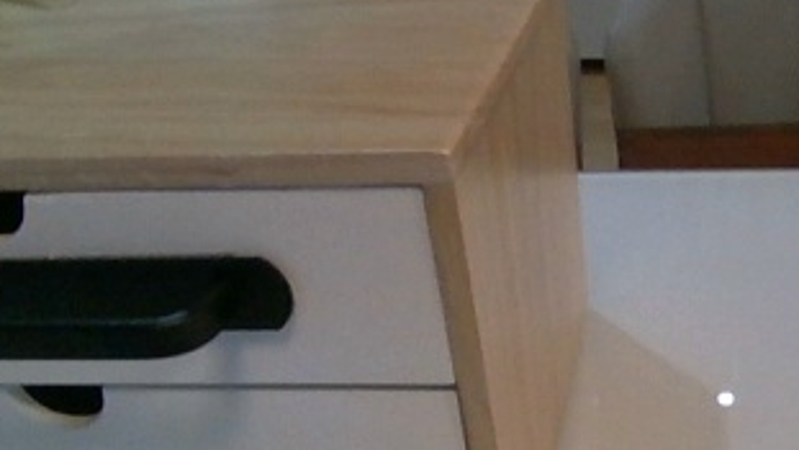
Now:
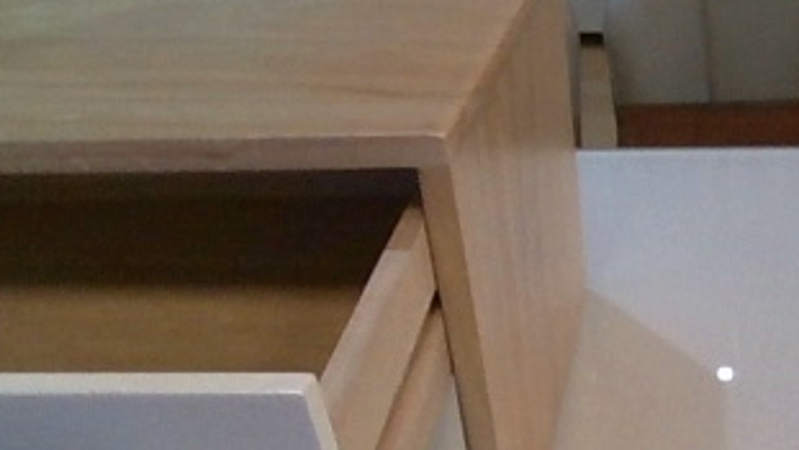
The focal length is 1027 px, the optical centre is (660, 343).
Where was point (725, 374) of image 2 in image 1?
[726, 398]
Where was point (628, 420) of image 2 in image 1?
[629, 440]
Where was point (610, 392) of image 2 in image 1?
[611, 412]
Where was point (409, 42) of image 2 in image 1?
[413, 62]
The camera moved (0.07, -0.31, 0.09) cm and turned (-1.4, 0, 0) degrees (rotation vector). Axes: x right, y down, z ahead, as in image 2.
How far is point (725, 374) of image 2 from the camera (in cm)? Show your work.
In image 1: (726, 398)
Lens distortion: small
Corrected for the turn = (726, 398) rotated by (1.4, 0, 0) degrees = (726, 373)
Parallax in x = 726 - 725 = 1 px, too small to triangulate
Depth ≈ 60.2 cm
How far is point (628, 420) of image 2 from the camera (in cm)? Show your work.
In image 1: (629, 440)
Lens distortion: small
Corrected for the turn = (629, 440) rotated by (1.4, 0, 0) degrees = (629, 415)
Parallax in y = 415 - 420 = -5 px, too small to triangulate
Depth ≈ 56.8 cm
